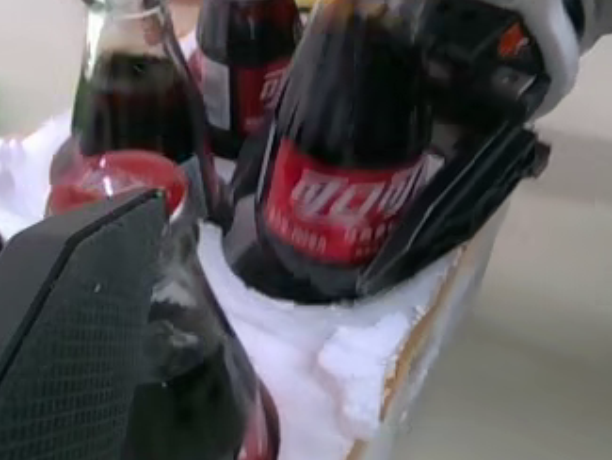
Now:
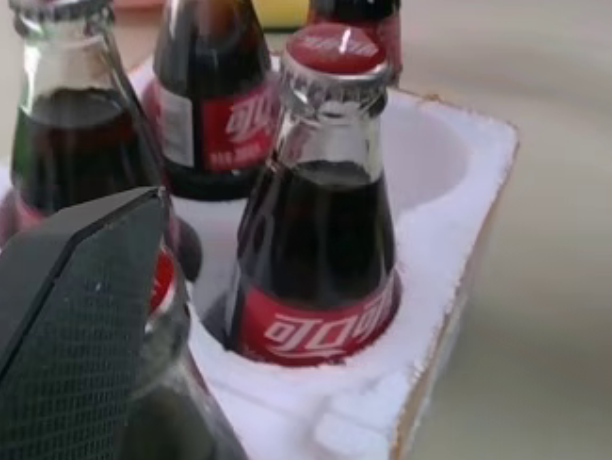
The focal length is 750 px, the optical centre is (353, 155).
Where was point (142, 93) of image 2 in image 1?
[188, 60]
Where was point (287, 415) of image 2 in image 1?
[296, 346]
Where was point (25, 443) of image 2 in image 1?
on the gripper
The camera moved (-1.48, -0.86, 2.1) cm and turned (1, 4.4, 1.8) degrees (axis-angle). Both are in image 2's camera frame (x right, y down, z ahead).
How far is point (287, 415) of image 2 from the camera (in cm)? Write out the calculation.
In image 1: (296, 346)
Lens distortion: small
With the camera's turn undone = (296, 346) rotated by (-1, -4.4, -1.8) degrees = (244, 364)
Parallax in y = 364 - 415 = -51 px
Pixels from centre = 364 - 155 = 209 px
Depth = (focal length · move down - pixels from centre · move ahead) / parallax = (750 · (-0.86) - 209 · 2.1) / (-51) = (-645 - 438.9) / (-51) = -1083.9 / (-51) = 21.3 cm
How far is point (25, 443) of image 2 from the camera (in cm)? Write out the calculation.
In image 1: it moves with the camera, so can't triangulate
Depth by eye ≈ 6.2 cm
